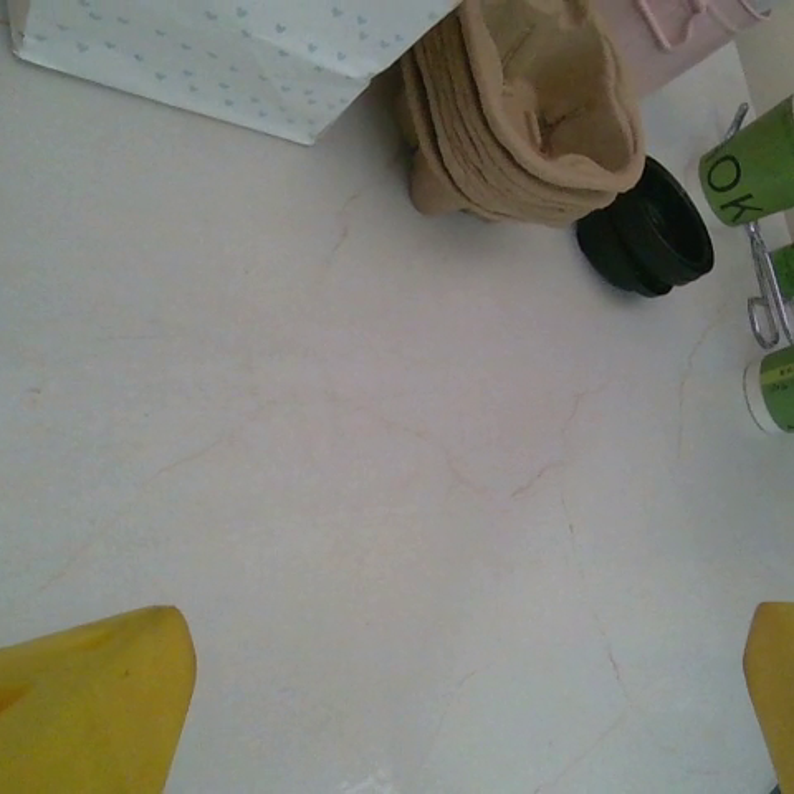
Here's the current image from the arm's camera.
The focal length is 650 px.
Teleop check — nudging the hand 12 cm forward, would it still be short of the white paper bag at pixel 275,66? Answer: yes
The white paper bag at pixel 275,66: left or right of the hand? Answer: left
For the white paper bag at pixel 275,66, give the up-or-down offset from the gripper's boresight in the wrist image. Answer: up by 7.8 cm
